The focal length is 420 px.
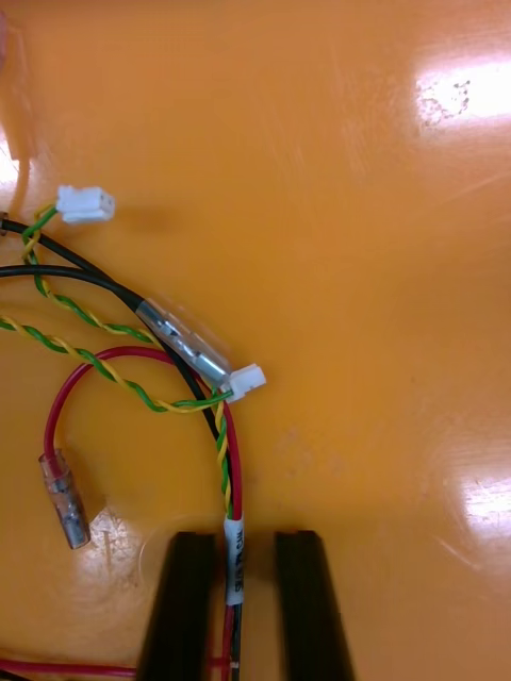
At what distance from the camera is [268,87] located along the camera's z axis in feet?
0.252

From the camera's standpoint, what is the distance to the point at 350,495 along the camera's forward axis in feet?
0.321

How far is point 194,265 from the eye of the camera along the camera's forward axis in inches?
3.32

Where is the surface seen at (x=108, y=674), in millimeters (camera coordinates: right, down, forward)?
(-36, 88, 109)

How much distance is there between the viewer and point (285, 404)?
0.092 metres

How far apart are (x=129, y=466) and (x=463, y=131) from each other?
0.098 metres

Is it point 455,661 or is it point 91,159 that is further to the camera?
point 455,661

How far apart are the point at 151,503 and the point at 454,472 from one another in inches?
2.78

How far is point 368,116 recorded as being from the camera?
7.8 centimetres

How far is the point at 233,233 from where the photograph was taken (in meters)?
0.083

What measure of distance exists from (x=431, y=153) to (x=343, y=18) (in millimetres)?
29

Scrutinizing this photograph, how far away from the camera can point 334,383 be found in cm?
9.1

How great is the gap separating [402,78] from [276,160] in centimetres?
2.7

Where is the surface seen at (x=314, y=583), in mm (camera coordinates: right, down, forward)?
(14, 50, 85)

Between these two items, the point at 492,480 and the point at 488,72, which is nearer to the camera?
the point at 488,72

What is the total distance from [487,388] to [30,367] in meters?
0.099

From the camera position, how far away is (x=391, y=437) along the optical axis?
0.094m

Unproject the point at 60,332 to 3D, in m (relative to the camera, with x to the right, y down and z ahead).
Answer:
(-0.039, -0.002, 0.088)

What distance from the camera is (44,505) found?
0.098 meters

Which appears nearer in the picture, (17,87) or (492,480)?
(17,87)
